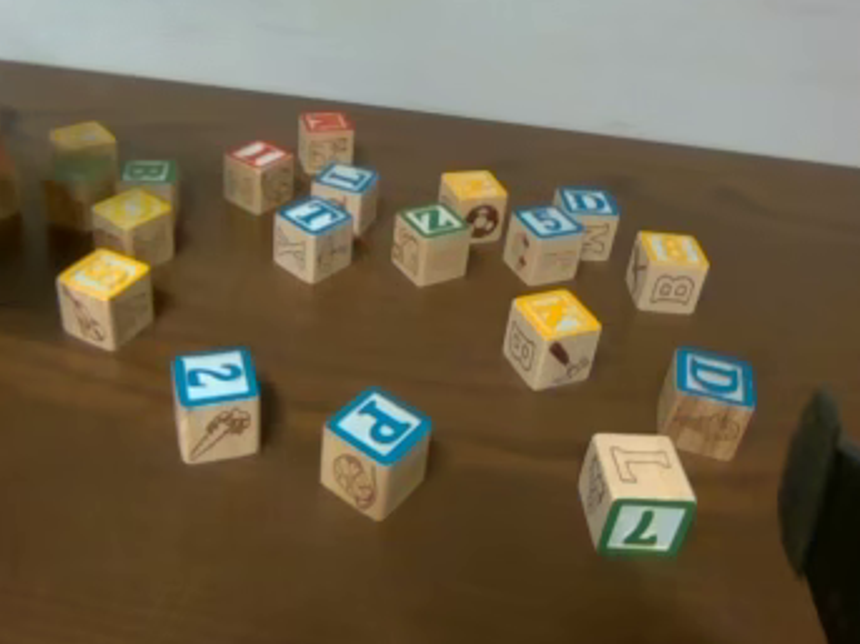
Making a two-panel strip of the blue-faced cube at (545, 231) and the block at (379, 432) arranged as they are in the photo, which panel goes on the left, the block at (379, 432) or the blue-faced cube at (545, 231)? the block
To slide the block at (379, 432) away from the blue-faced cube at (545, 231), which way should I push it, right or left, from the camera's view? left
If the two objects were actually the same size, which would look bigger in the image, the block at (379, 432) or the blue-faced cube at (545, 231)? the block
In a depth visualization where nearer surfaces are drawn brighter, which would appear darker, the blue-faced cube at (545, 231) or the block at (379, 432)? the blue-faced cube
